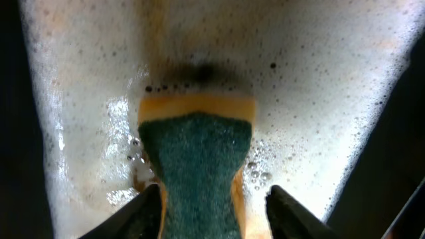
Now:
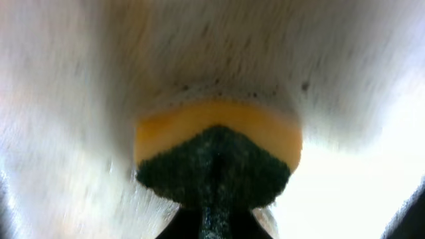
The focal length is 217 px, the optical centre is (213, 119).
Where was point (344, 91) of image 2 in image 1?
[300, 76]
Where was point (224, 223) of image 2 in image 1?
moved
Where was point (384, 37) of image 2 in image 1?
[323, 38]
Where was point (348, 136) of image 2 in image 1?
[306, 110]
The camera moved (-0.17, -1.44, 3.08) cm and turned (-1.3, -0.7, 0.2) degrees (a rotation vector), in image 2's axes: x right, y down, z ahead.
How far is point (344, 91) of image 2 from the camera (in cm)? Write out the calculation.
In image 1: (300, 76)
Lens distortion: small
Without the rotation = (300, 76) rotated by (1.3, 0.7, -0.2) degrees = (303, 70)
Disparity in x = 303 - 344 = -41 px
Pixels from centre = 303 - 213 = 90 px
Depth = (focal length * move right - pixels from centre * move ahead) / disparity = (217 * (-0.17) - 90 * 3.08) / (-41) = (-36.89 - 277.2) / (-41) = -314.09 / (-41) = 7.7 cm
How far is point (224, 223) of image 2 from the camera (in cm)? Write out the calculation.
In image 1: it moved, so can't triangulate
Depth by eye ≈ 6.8 cm
